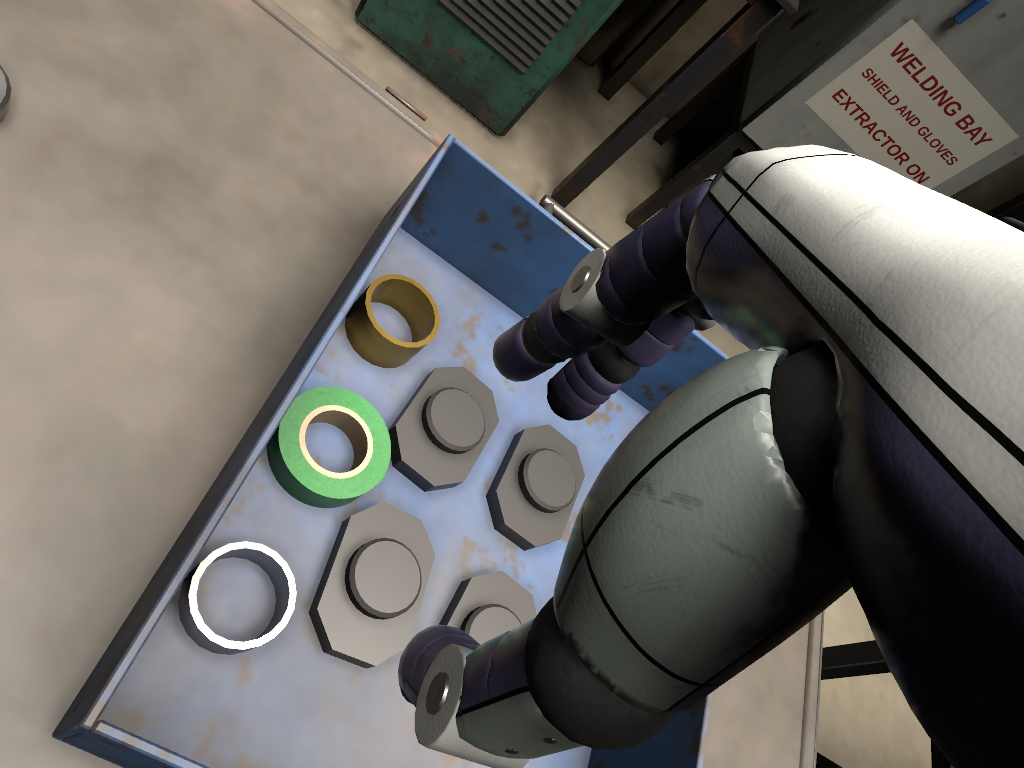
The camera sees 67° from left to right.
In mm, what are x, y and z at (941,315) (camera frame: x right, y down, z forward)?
(38, -6, 68)

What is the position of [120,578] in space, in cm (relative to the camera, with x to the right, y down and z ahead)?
(-17.5, 8.7, 34.4)

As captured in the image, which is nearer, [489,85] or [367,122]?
[367,122]

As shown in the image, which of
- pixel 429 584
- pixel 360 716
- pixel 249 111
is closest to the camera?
pixel 360 716

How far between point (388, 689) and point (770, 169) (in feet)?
1.142

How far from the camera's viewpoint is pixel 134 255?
15.95 inches

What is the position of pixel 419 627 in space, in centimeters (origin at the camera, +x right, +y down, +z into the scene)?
(-4.9, 13.0, 41.0)

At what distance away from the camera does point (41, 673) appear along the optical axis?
0.315 meters

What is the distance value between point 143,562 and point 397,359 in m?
0.172

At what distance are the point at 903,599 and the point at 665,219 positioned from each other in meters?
0.089

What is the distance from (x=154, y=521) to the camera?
36.1cm

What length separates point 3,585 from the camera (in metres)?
0.319

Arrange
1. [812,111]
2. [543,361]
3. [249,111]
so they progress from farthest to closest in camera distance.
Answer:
1. [812,111]
2. [249,111]
3. [543,361]

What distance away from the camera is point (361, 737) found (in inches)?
14.62

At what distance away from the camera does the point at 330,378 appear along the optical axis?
0.438 m

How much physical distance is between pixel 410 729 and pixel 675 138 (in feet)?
8.561

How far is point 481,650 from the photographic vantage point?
12.3cm

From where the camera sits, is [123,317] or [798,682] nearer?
[123,317]

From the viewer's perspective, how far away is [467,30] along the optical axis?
1.931 metres

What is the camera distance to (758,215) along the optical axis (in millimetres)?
105

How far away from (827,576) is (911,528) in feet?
0.069

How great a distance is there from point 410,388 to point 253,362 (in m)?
0.093

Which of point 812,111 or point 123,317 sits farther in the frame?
point 812,111
